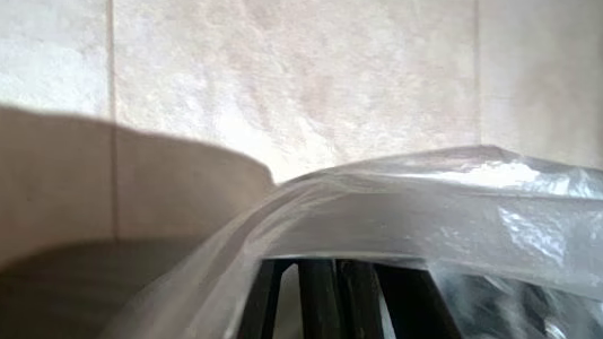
The surface at (x=418, y=114) — depth (centimeters)?
52.9 cm

The surface at (x=36, y=163) vs the surface at (x=541, y=22): is the first one farther from the camera?
no

Distance of the surface at (x=244, y=16) from the lens (centimeters)?
44.7 cm

Work out whether the surface at (x=36, y=211) or the surface at (x=466, y=114) is the more distant one.
the surface at (x=466, y=114)

How far do you reckon the surface at (x=418, y=114) is from the surface at (x=466, y=114) (centimeters)?
5.1 cm

